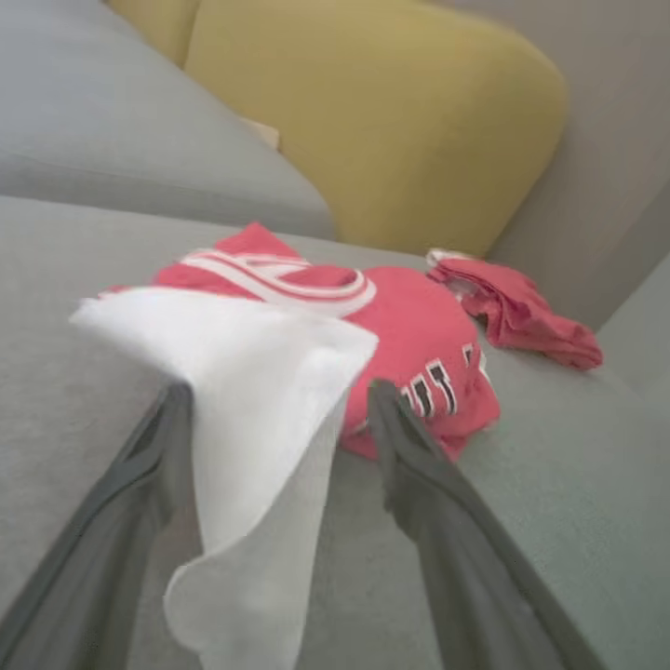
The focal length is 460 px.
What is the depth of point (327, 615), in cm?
17.7
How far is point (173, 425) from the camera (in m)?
0.090
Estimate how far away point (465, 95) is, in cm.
66.1
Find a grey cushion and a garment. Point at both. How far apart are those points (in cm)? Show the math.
Grey cushion: pixel (75, 124), depth ≈ 57.1 cm
Garment: pixel (497, 294), depth ≈ 43.8 cm
Gap across the image ≈ 52.6 cm
Depth gap = 57.1 - 43.8 = 13.3 cm
Straight-line distance = √(gap across the image² + depth gap²) = √(52.6² + 13.3²) = 54.3 cm
